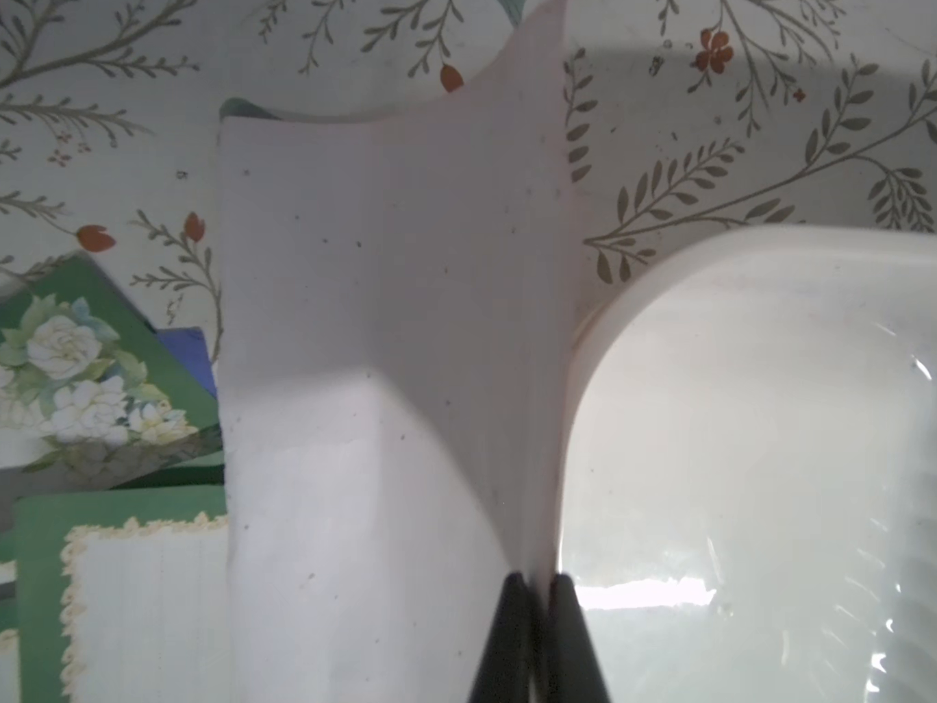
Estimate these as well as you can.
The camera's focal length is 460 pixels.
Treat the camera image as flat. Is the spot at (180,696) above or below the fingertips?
below
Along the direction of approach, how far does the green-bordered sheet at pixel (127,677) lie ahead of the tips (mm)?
16 mm
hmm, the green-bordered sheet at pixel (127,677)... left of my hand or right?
left
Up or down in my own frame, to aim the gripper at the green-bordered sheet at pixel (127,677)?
down
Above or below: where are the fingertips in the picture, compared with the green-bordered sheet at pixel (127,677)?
above
